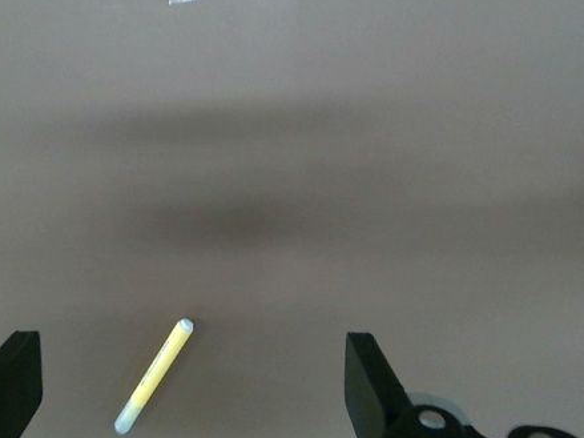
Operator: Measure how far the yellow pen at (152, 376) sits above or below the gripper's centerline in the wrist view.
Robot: In the wrist camera image, the vertical offset of the yellow pen at (152, 376) from the gripper's pointing line is 6.8 in down.
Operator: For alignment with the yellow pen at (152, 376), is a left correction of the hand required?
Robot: yes
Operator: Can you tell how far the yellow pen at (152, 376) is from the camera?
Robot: The camera is separated from the yellow pen at (152, 376) by 18.6 in.
